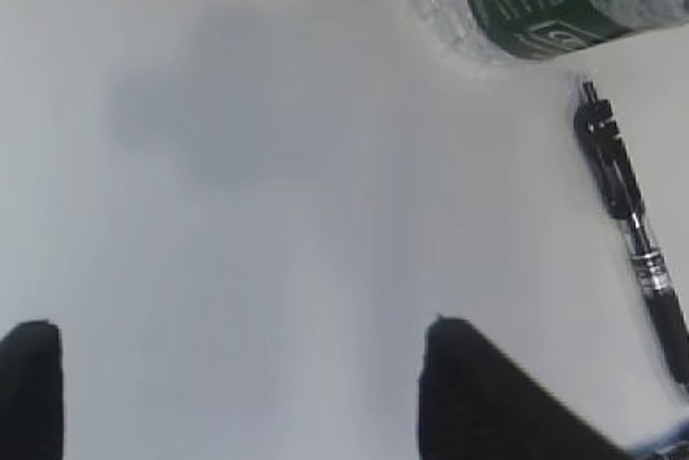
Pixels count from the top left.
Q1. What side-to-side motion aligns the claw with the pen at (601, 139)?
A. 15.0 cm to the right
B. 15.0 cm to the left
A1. A

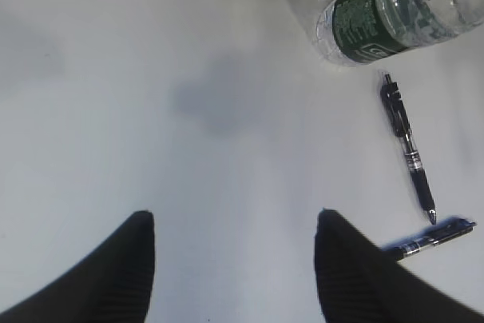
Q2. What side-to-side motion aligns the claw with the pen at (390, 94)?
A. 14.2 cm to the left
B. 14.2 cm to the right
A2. B

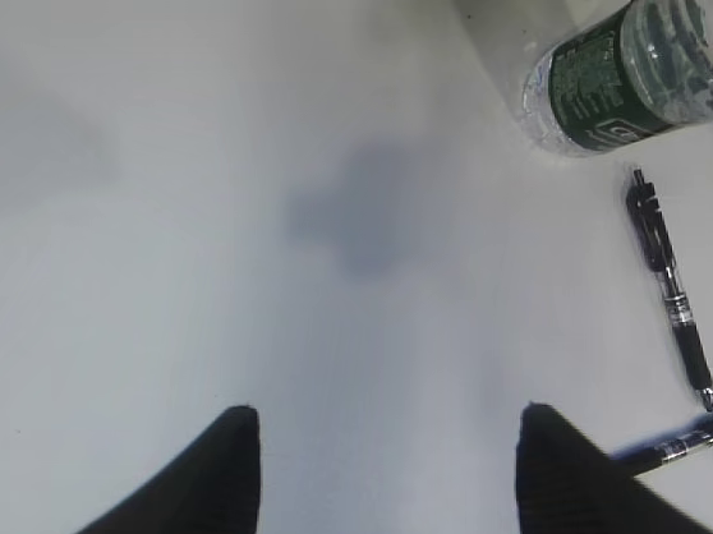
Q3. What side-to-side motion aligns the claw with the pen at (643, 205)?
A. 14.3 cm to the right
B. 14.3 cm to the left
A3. A

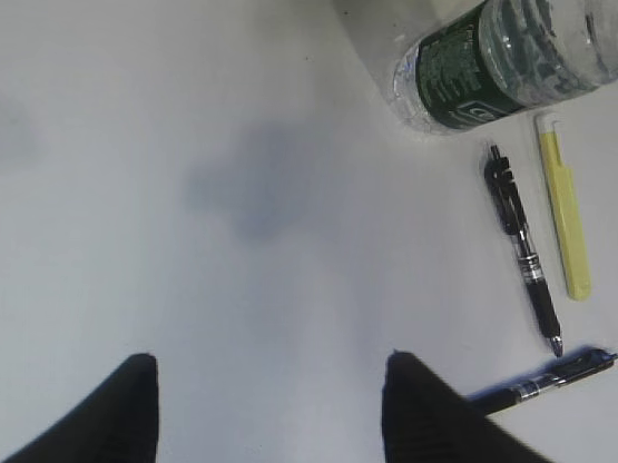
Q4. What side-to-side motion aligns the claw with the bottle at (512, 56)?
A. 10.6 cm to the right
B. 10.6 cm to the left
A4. A

